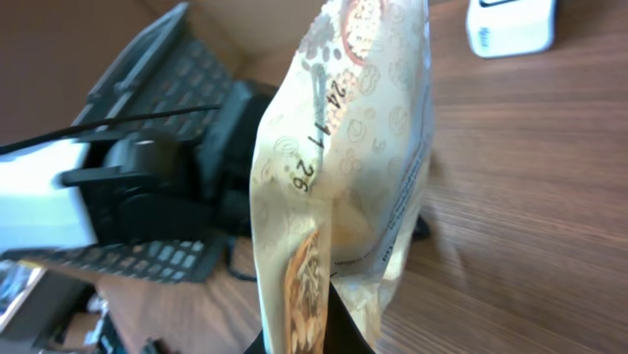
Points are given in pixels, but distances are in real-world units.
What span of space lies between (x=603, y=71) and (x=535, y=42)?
8.0 cm

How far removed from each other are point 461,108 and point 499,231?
0.584 feet

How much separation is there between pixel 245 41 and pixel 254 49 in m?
0.034

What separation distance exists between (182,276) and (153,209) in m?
0.380

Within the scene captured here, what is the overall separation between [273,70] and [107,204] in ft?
2.378

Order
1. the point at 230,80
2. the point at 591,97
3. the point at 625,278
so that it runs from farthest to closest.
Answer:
the point at 230,80 → the point at 591,97 → the point at 625,278

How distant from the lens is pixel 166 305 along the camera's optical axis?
0.594m

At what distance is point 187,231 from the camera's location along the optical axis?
0.716 feet

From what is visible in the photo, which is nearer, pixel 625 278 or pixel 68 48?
pixel 625 278

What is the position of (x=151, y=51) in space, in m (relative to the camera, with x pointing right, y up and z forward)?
(-0.210, 0.164, 0.417)

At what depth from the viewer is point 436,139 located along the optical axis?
1.375ft

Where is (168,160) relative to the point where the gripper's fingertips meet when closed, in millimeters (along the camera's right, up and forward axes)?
(-95, 45, 118)

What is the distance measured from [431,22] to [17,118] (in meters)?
0.871

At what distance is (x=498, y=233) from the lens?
315mm

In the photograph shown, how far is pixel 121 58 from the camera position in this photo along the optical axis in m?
0.635

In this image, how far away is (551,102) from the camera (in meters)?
0.351

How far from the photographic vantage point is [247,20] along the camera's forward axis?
2.855 feet

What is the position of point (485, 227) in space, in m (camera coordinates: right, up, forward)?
(0.179, -0.053, 0.326)

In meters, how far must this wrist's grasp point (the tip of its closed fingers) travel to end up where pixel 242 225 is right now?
0.158

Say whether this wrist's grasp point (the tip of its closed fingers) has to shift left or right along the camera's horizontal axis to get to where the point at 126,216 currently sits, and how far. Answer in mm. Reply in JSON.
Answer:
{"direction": "left", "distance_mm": 115}

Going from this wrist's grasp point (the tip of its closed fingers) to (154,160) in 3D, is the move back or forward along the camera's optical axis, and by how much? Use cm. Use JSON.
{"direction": "forward", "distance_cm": 11.1}

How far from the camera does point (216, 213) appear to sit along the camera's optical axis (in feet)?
0.748

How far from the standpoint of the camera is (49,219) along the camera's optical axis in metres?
0.188

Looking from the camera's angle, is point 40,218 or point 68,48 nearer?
point 40,218

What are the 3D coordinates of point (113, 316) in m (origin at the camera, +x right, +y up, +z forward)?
(-0.436, -0.308, 0.695)

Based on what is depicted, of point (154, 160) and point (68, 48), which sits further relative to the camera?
point (68, 48)

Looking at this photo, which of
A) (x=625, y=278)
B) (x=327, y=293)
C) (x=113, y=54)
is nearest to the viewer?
(x=327, y=293)
